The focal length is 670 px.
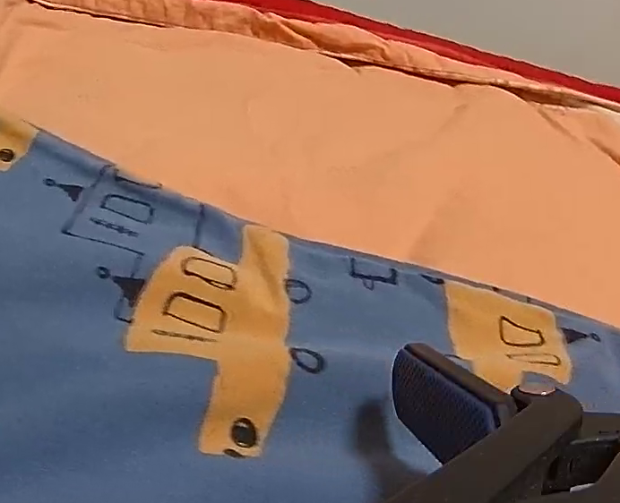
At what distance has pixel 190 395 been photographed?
0.152 metres

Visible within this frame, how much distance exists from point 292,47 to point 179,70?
0.101 m

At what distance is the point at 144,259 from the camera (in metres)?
0.190

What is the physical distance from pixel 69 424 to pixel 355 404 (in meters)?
0.069

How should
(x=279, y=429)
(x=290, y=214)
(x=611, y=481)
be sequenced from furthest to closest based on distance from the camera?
(x=290, y=214), (x=279, y=429), (x=611, y=481)

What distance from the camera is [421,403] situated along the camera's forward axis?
127 millimetres

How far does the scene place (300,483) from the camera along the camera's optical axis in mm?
139

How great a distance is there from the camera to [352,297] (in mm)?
200

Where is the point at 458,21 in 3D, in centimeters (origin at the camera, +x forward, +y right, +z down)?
(138.9, 34.4, -49.4)

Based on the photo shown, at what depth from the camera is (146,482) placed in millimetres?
128

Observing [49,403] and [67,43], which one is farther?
[67,43]

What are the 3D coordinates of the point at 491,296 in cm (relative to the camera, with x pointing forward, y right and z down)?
(21.7, 6.1, 1.6)

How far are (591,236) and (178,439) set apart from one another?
246 mm

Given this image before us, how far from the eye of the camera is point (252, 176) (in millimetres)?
275

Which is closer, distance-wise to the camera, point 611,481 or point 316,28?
point 611,481

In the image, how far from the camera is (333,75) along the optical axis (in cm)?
39.7

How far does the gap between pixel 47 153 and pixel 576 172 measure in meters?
0.302

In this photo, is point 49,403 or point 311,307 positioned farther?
point 311,307

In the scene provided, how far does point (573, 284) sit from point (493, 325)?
3.39 inches

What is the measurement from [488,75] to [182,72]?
0.825ft

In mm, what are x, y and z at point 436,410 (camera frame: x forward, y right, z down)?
(121, 24, 30)

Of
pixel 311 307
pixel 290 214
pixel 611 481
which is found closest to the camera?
pixel 611 481

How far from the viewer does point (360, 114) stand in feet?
1.178
